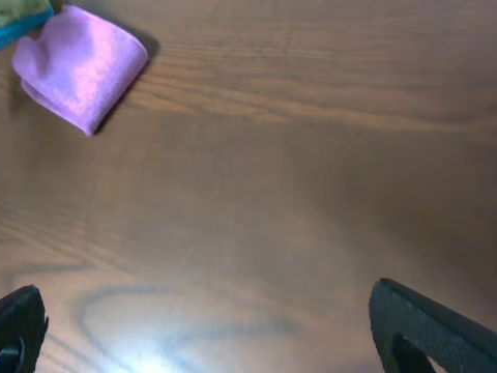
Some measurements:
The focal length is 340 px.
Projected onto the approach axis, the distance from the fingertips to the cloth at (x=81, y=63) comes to 33.6 cm.
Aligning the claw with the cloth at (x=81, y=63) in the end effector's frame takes 13.8 cm left and 3.8 cm up.
